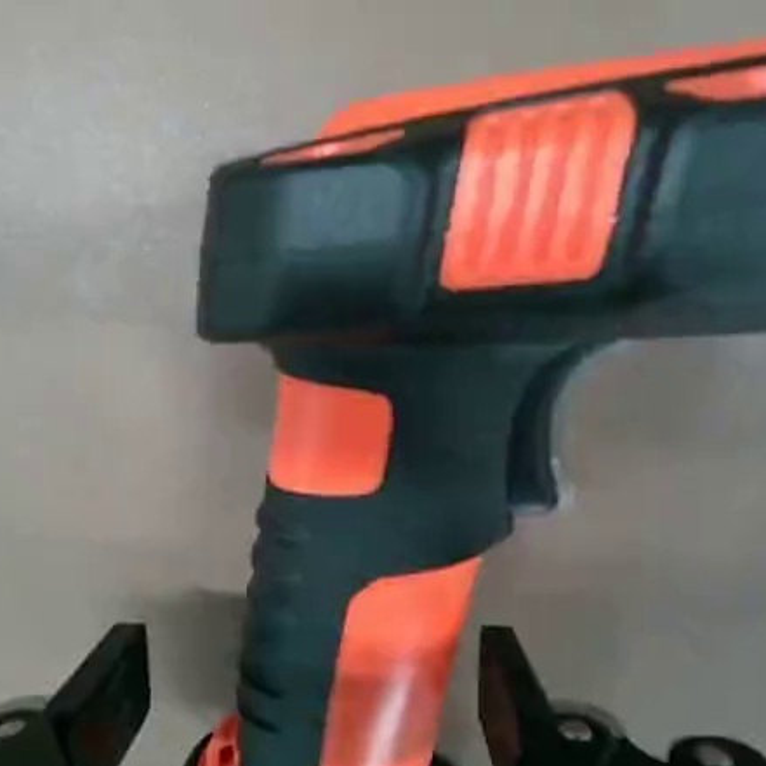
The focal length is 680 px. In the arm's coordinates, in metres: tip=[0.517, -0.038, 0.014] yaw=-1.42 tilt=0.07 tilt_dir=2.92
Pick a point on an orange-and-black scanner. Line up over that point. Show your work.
Orange-and-black scanner: at (428, 261)
Going straight down, the gripper lands at: (316, 644)
Offset right in the picture ≈ 0.021 m
Offset up in the picture ≈ 0.085 m
Picture right, in the arm's axes = (cos(yaw), sin(yaw)) = (cos(-1.42), sin(-1.42)) = (0.150, -0.989)
Picture up, in the arm's axes = (-sin(yaw), cos(yaw)) = (0.989, 0.150)
Move = offset right × picture right + offset up × picture up = 0.021 × (0.150, -0.989) + 0.085 × (0.989, 0.150) = (0.087, -0.008) m
New position = tip + move = (0.517, -0.038) + (0.087, -0.008) = (0.604, -0.046) m
Distance to move = √(0.087² + (-0.008)²) = 0.087 m
Lined up already (within 0.02 m)? 0.087 ≥ 0.02, so no
